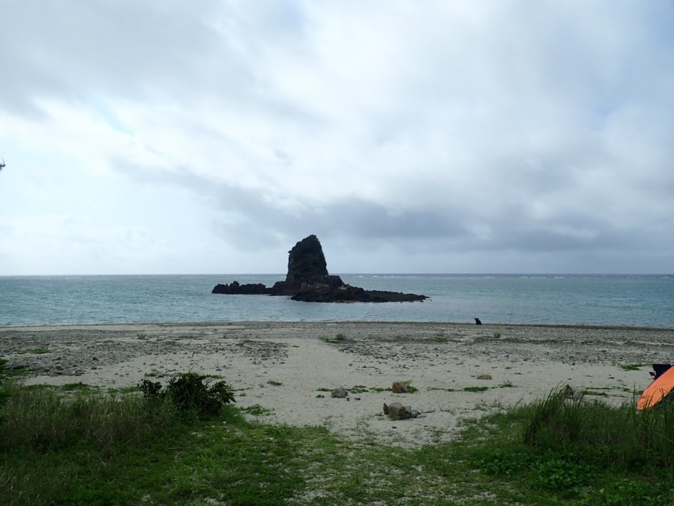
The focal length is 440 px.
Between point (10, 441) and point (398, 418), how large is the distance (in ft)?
28.3

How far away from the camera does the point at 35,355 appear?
880 inches

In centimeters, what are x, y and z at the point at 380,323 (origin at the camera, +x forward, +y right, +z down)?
(4681, 465, 753)

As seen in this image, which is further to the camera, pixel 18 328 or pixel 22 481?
pixel 18 328

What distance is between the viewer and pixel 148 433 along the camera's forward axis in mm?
9133

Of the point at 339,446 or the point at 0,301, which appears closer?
the point at 339,446

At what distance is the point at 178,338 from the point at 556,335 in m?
29.5

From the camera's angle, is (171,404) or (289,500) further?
(171,404)

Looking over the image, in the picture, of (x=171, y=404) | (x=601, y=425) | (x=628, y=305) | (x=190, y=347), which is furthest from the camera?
(x=628, y=305)

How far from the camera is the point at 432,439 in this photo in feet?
32.7

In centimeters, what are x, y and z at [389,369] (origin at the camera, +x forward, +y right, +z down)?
(1981, 239, 528)

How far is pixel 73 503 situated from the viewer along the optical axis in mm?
6297

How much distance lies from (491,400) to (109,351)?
20281 mm

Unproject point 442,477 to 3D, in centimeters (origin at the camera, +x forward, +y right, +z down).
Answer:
(754, 182, 388)

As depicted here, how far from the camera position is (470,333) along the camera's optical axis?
3675cm

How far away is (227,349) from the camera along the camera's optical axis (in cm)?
2555

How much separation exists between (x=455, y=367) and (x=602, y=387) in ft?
20.3

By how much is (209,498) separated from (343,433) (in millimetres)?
4338

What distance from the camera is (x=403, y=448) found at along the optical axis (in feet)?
30.4

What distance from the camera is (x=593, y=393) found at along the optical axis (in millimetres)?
14594

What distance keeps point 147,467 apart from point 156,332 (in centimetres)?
3090

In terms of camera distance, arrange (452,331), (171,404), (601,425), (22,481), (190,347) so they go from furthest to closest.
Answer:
(452,331)
(190,347)
(171,404)
(601,425)
(22,481)

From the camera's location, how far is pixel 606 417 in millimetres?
8953
